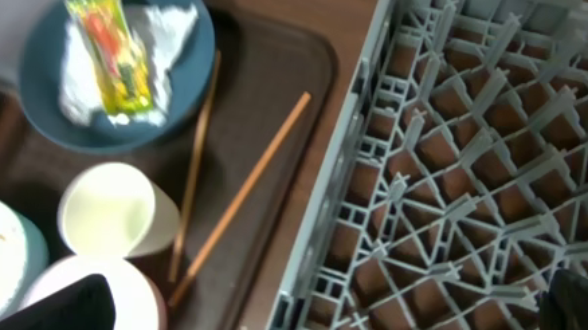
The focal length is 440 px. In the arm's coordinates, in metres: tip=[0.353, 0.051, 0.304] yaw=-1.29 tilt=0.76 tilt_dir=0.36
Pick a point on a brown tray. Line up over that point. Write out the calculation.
Brown tray: pixel (278, 65)
Where the gripper would land: (348, 303)
Error right in the image ≈ -0.072 m
Error up in the image ≈ 0.239 m
Image right, in the arm's axes = (cos(yaw), sin(yaw)) = (cos(-1.29), sin(-1.29)) = (0.277, -0.961)
Image up, in the arm's axes = (-sin(yaw), cos(yaw)) = (0.961, 0.277)
Move = error right × image right + error up × image up = -0.072 × (0.277, -0.961) + 0.239 × (0.961, 0.277) = (0.210, 0.135) m
Target = tip + move = (0.353, 0.051) + (0.210, 0.135) = (0.563, 0.186) m
Distance to move = √(0.210² + 0.135²) = 0.250 m
Lined up before the move (within 0.02 m)? 0.250 ≥ 0.02, so no
